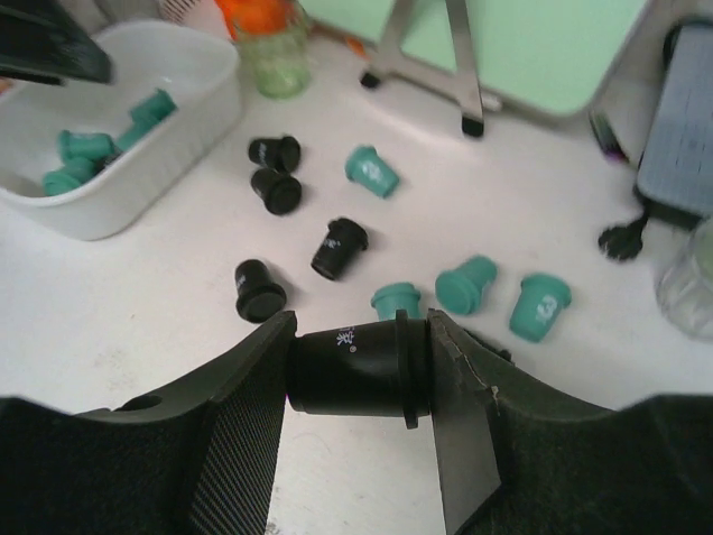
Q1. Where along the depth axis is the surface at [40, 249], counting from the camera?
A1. Its depth is about 37.5 centimetres.

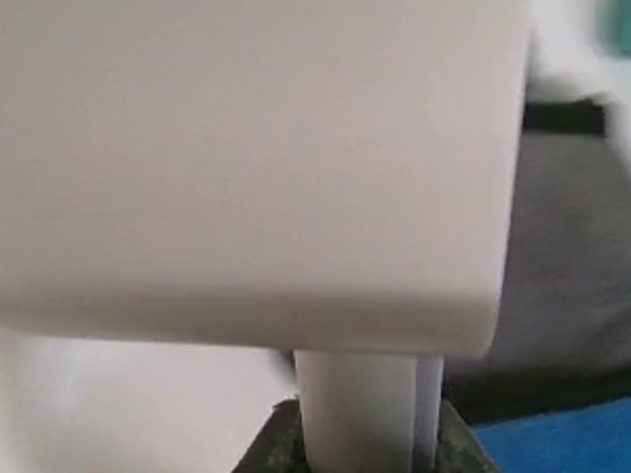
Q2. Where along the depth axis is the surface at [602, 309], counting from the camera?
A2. Its depth is about 26.8 centimetres.

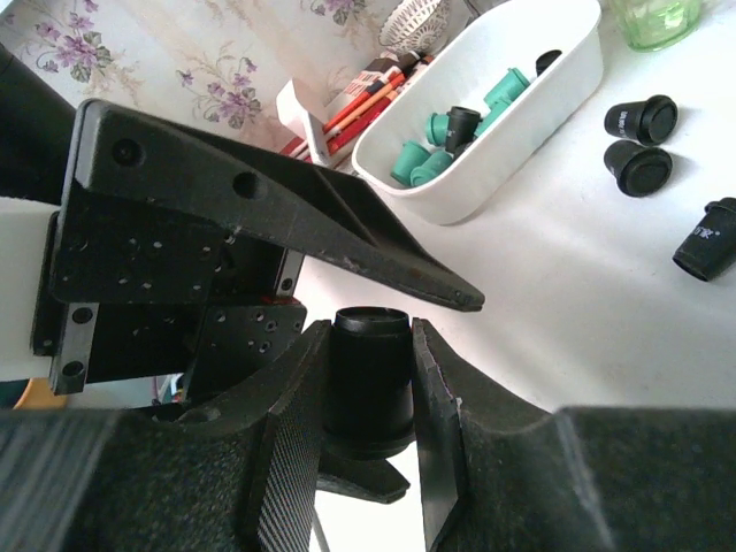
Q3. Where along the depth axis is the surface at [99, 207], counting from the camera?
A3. Its depth is about 13.1 centimetres.

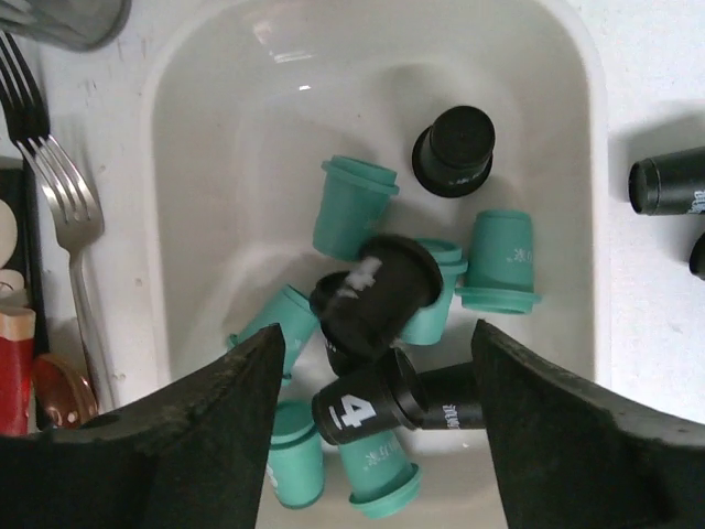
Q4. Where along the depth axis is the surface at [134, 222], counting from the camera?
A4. Its depth is about 22.7 centimetres.

